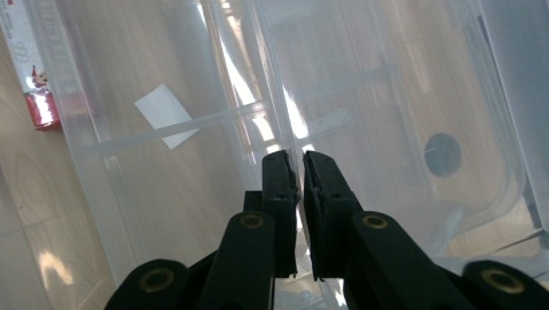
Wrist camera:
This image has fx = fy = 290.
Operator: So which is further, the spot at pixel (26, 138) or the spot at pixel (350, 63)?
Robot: I think the spot at pixel (350, 63).
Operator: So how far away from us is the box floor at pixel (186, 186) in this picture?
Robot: Approximately 0.263 m.
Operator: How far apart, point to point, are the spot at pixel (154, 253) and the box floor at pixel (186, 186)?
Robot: Straight line: 0.065 m.
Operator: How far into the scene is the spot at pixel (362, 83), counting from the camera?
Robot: Roughly 0.295 m from the viewpoint.
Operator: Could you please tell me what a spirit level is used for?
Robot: A spirit level is used to check whether a surface is perfectly horizontal or vertical.
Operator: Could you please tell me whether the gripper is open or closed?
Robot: The gripper is nearly closed, with just a narrow gap between its fingers.
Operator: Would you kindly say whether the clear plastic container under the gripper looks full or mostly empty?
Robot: It looks mostly empty.
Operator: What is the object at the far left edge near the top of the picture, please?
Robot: A red and white package
